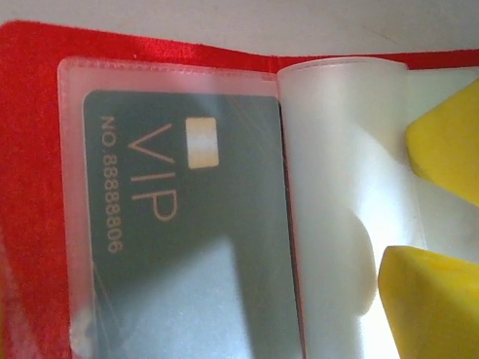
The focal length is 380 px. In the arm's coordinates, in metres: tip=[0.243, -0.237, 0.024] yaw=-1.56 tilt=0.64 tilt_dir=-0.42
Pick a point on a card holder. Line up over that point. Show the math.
Card holder: at (24, 184)
Spot straight below the gripper: (218, 267)
Error right in the picture ≈ -0.040 m
Error up in the picture ≈ 0.021 m
Picture right, in the arm's axes = (cos(yaw), sin(yaw)) = (cos(-1.56), sin(-1.56)) = (0.011, -1.000)
Picture up, in the arm's axes = (-sin(yaw), cos(yaw)) = (1.000, 0.011)
Move = error right * picture right + error up * picture up = -0.040 * (0.011, -1.000) + 0.021 * (1.000, 0.011) = (0.021, 0.040) m
Goal = tip + move = (0.243, -0.237) + (0.021, 0.040) = (0.264, -0.197) m
Distance to move = sqrt(0.021^2 + 0.040^2) = 0.045 m
Lined up already (within 0.02 m)? 0.045 >= 0.02, so no
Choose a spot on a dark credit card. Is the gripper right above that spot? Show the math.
Dark credit card: at (182, 223)
Spot straight below the gripper: (218, 267)
Error right in the picture ≈ -0.011 m
Error up in the picture ≈ 0.012 m
Picture right, in the arm's axes = (cos(yaw), sin(yaw)) = (cos(-1.56), sin(-1.56)) = (0.011, -1.000)
Picture up, in the arm's axes = (-sin(yaw), cos(yaw)) = (1.000, 0.011)
Move = error right * picture right + error up * picture up = -0.011 * (0.011, -1.000) + 0.012 * (1.000, 0.011) = (0.012, 0.011) m
Goal = tip + move = (0.243, -0.237) + (0.012, 0.011) = (0.255, -0.226) m
Distance to move = sqrt(0.012^2 + 0.011^2) = 0.016 m
Lined up (within 0.02 m)? 0.016 < 0.02, so yes
